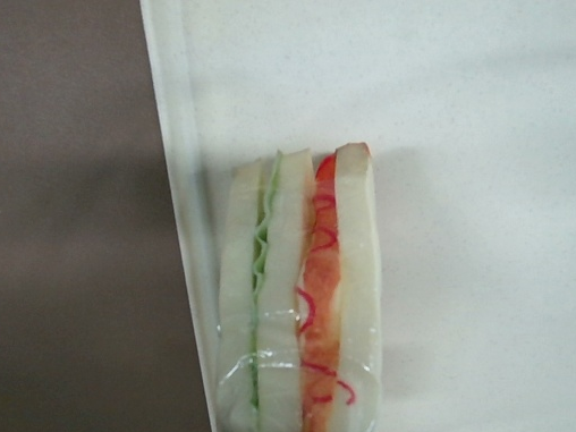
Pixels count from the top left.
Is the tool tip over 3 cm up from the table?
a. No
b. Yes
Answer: b
